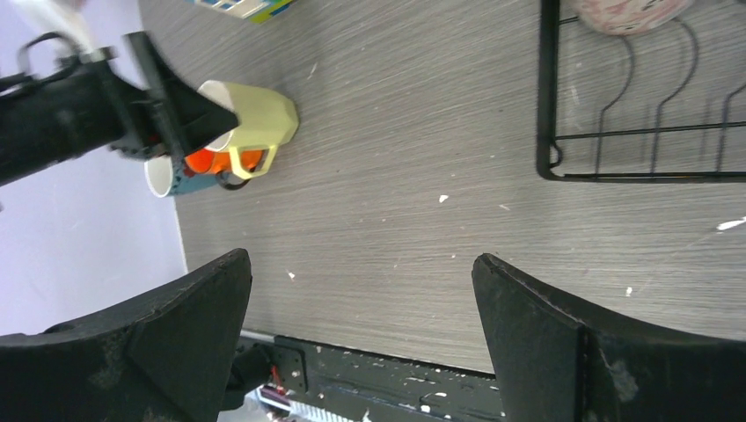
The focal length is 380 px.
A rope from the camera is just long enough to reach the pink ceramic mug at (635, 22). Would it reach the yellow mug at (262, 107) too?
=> No
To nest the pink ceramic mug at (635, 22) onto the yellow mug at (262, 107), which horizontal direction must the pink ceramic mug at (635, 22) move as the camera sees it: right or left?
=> Left
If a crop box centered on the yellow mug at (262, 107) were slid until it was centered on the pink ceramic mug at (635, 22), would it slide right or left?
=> Right
